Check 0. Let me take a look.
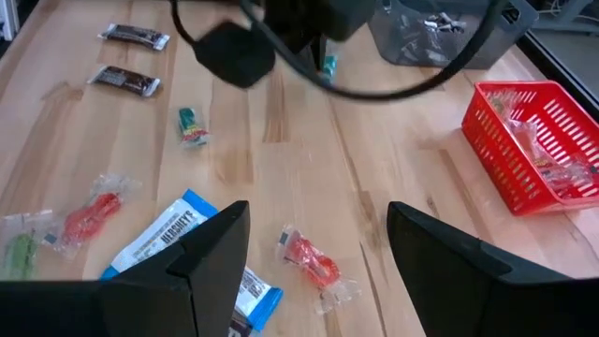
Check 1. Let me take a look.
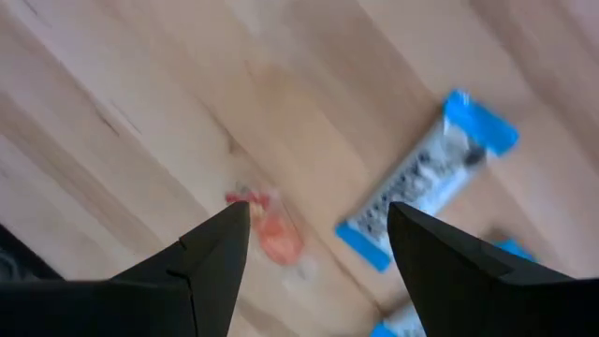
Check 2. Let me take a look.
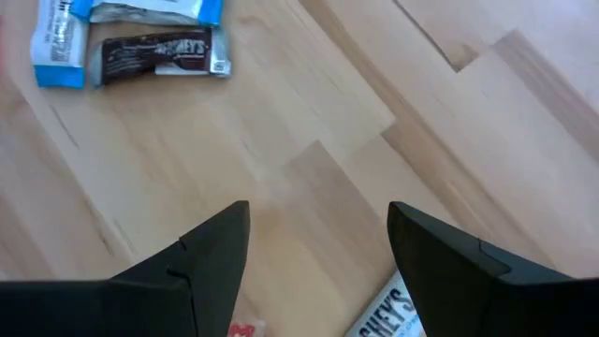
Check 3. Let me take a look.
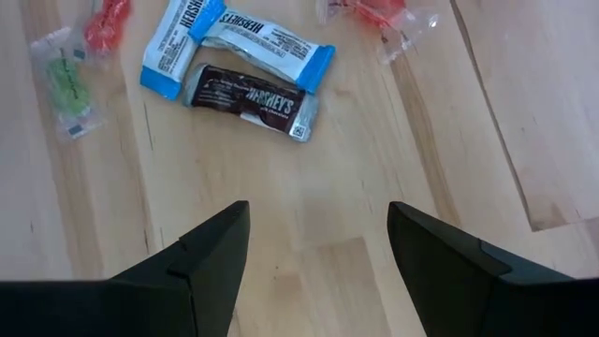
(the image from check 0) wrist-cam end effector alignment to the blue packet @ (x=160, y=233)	left 0.120m, down 0.078m
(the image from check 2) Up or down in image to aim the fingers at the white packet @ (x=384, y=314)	down
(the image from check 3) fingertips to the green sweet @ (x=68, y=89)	0.225m
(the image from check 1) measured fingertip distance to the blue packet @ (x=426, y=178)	0.057m
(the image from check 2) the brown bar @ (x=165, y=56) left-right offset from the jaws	left 0.089m
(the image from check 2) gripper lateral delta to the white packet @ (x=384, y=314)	right 0.034m
